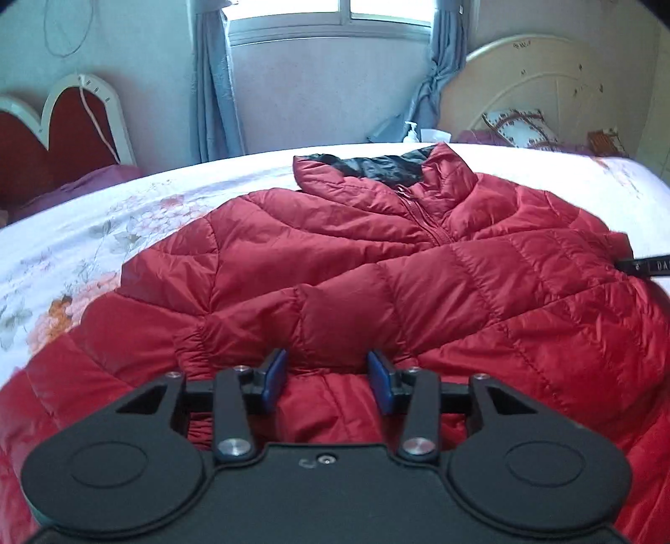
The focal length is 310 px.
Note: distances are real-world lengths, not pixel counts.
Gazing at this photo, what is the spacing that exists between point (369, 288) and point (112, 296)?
0.589 feet

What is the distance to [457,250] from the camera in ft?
0.694

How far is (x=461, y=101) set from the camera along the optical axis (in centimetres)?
111.0

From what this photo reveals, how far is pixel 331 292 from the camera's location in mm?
180

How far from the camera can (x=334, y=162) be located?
31.5 cm

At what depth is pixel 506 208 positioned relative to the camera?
0.853 feet

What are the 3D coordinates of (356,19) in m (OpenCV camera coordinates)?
(0.116, -1.052, 0.906)

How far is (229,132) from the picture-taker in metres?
0.992

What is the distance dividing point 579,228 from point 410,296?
0.246 metres

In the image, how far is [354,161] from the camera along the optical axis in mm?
322

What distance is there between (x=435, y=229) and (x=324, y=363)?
0.492ft

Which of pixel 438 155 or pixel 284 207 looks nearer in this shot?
pixel 284 207

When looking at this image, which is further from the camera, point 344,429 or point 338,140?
point 338,140

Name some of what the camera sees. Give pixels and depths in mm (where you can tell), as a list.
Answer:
- red quilted puffer jacket (377, 268): 196 mm
- red heart-shaped headboard (55, 126)

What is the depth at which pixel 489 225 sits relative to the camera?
24.3cm

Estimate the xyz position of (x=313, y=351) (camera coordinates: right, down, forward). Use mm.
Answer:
(-7, 34, 160)

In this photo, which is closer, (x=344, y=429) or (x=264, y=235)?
(x=344, y=429)

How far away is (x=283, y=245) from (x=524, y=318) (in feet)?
0.544
